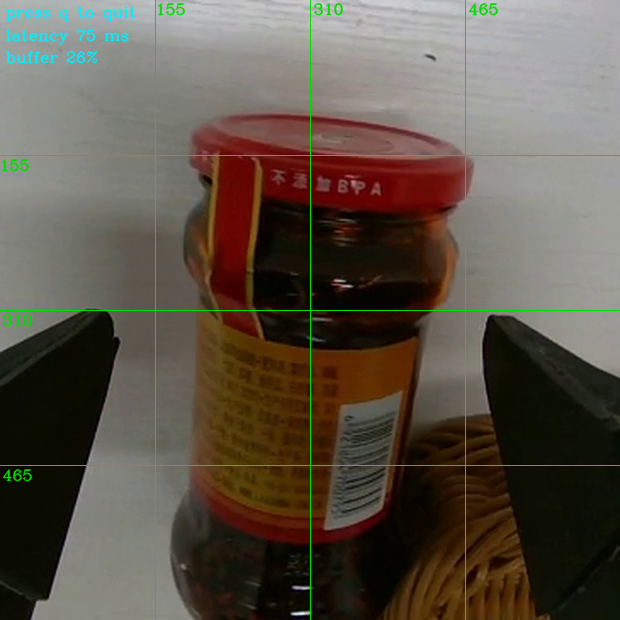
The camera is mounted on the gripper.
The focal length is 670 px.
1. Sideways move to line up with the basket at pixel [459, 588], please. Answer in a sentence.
In the left-right direction, the basket at pixel [459, 588] is displaced from the claw by 41 millimeters to the right.
